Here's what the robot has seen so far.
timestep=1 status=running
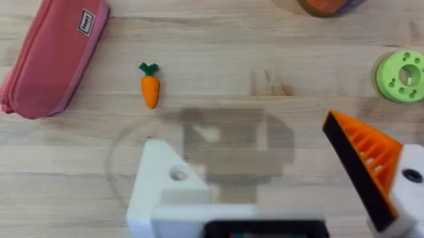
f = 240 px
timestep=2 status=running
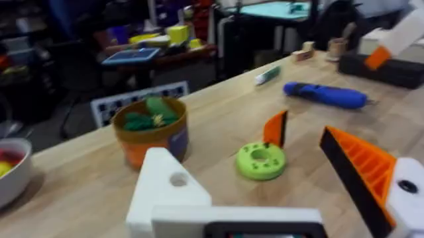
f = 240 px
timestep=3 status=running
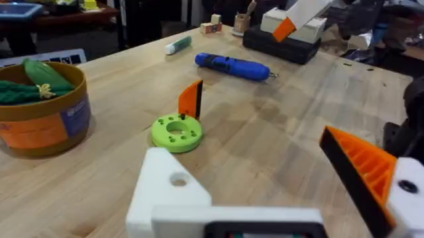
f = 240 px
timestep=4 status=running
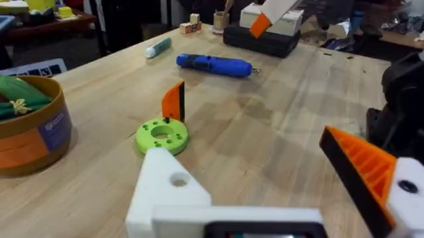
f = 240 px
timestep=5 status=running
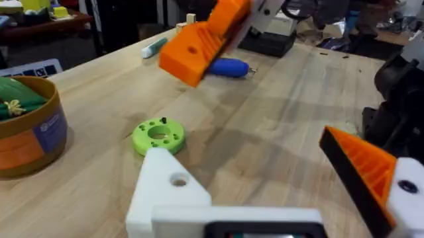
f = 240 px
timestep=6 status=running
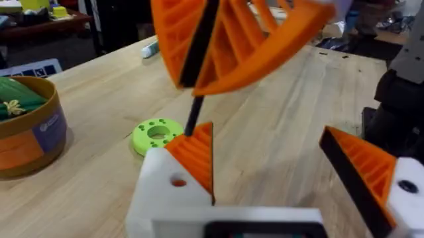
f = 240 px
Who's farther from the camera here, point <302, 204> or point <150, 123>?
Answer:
Point <150, 123>.
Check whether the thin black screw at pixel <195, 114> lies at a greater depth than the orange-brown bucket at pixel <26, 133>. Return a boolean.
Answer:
False
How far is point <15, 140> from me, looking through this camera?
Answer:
307 mm.
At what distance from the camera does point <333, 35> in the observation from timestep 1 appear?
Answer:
454 mm.
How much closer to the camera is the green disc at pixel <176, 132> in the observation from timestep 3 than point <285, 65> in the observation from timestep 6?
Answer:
295 mm.
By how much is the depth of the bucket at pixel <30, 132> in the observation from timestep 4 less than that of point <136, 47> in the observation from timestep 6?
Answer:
473 mm.
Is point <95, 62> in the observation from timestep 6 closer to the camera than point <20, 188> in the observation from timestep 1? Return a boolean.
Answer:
False
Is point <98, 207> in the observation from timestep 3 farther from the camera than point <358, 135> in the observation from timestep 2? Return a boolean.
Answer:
False
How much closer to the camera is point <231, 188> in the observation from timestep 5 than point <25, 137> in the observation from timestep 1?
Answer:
69 mm.
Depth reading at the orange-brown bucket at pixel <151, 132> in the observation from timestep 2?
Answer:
403 mm.
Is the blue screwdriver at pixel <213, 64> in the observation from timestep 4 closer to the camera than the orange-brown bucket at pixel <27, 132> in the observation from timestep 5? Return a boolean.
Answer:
False
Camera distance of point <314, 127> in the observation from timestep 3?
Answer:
495 mm.
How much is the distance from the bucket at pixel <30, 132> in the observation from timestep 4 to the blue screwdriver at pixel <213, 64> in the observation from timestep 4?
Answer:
432 mm.
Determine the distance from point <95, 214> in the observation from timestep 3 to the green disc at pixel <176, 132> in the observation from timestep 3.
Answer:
185 mm.
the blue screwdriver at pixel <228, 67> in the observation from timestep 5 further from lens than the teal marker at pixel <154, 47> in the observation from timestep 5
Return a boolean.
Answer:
False
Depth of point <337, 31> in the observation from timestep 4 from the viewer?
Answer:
1189 mm.
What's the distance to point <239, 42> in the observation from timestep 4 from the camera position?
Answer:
820 mm.
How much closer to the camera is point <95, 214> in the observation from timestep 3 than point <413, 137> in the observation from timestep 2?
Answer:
186 mm.
